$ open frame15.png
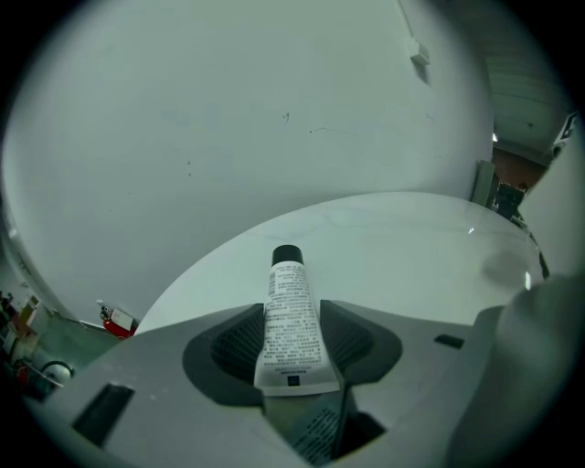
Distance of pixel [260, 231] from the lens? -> 25cm.
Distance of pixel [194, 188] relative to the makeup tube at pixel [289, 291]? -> 34cm.
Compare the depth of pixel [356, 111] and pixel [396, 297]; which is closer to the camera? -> Pixel [396, 297].
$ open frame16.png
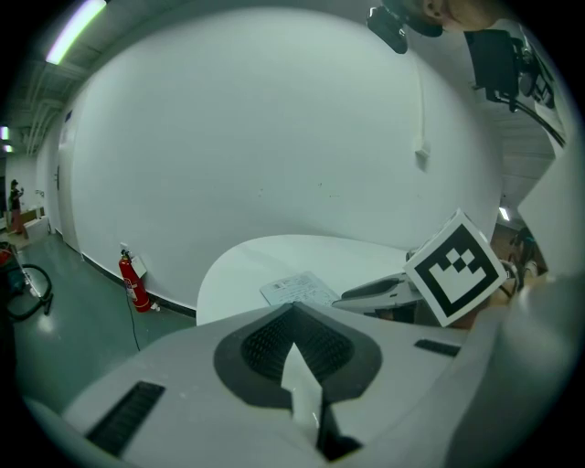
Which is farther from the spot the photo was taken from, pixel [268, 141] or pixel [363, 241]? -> Pixel [363, 241].
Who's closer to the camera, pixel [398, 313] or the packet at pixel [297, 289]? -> Pixel [398, 313].
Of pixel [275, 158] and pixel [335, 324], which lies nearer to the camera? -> Pixel [335, 324].
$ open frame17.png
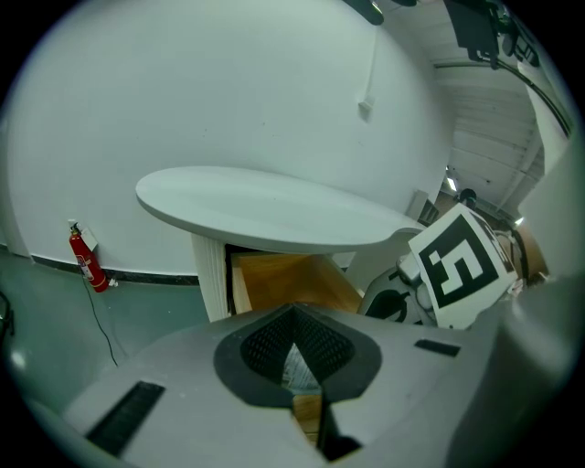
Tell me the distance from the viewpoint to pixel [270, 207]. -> 16cm.
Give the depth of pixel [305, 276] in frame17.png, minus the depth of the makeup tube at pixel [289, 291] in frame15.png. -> 27cm.
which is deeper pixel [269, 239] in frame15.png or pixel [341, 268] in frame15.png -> Pixel [269, 239] in frame15.png.
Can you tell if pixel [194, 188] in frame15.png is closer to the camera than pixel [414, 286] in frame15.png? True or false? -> False.
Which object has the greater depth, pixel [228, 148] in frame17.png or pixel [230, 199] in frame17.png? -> Pixel [228, 148] in frame17.png.
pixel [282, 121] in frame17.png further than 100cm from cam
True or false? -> False.
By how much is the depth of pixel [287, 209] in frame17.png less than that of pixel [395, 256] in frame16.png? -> 37cm.
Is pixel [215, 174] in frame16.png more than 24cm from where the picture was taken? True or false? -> True.
